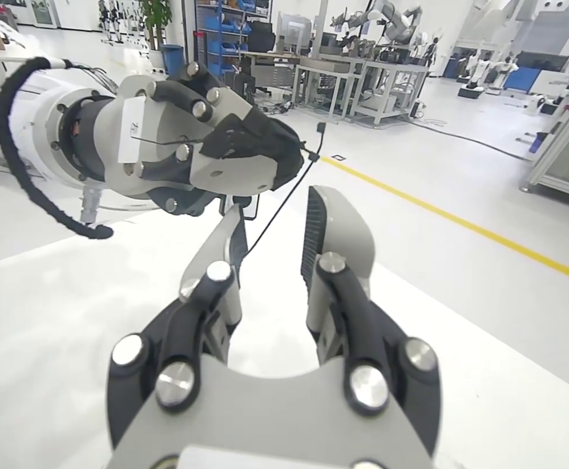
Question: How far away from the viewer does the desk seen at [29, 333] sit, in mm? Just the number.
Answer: 280

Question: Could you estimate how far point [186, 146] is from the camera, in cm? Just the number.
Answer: 11.4

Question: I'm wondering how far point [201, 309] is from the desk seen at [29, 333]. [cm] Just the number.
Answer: 33.6

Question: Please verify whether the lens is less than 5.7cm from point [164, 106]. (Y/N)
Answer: N.

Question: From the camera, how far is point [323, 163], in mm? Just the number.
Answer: 2430

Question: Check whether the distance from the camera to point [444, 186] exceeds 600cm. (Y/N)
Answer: N.

